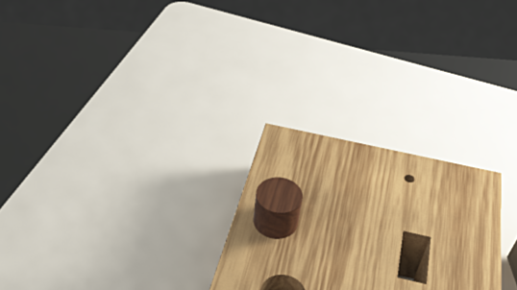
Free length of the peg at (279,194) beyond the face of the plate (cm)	2.7
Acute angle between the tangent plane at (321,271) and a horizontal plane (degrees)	0
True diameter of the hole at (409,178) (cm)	0.8
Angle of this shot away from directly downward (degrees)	45
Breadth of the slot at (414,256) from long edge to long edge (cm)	1.9
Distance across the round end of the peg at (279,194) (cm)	3.0
